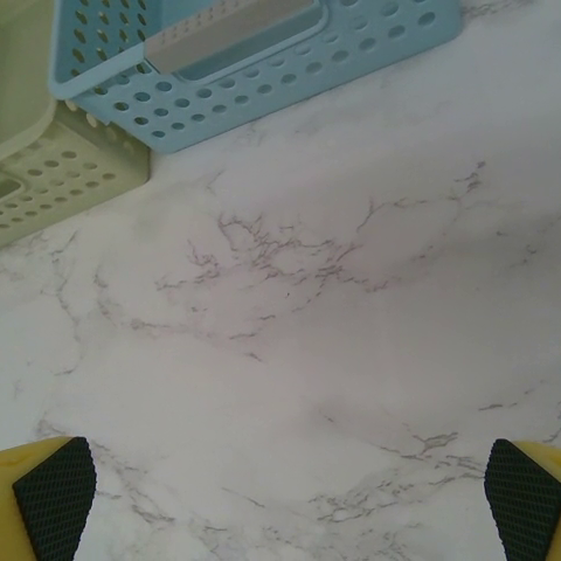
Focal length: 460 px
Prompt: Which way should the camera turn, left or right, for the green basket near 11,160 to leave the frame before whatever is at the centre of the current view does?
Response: right

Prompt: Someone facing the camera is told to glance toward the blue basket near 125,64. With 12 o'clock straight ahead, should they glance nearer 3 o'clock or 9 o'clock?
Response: 3 o'clock

